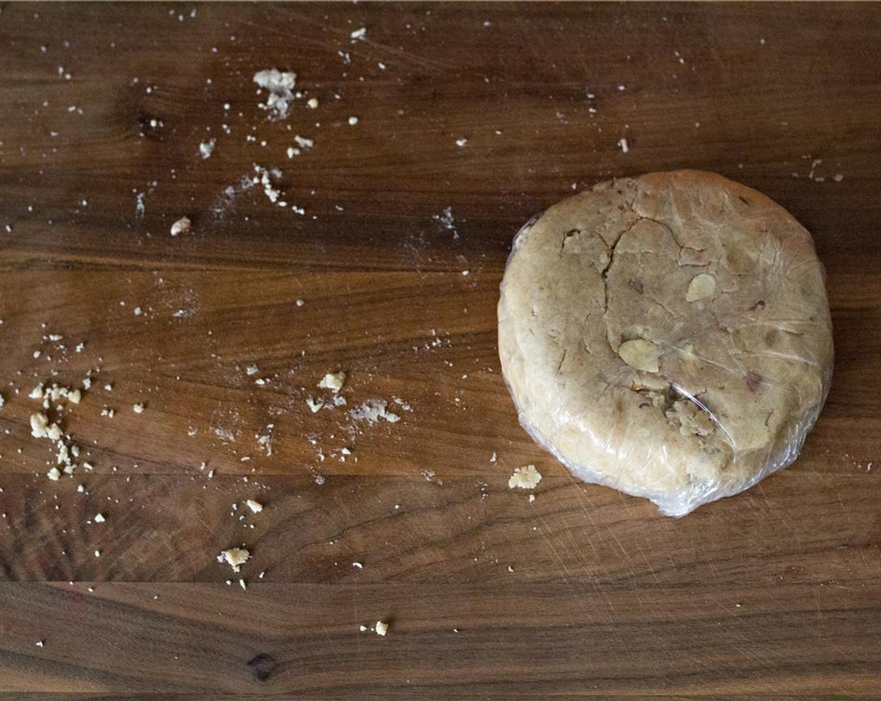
> Tell me how wide the round flat dough is.
A) 45.9 cm
B) 24.8 cm
C) 84.9 cm
D) 13.4 cm
D
> What's the distance from my viewpoint to the round flat dough?
A) 81.7 cm
B) 49.8 cm
B
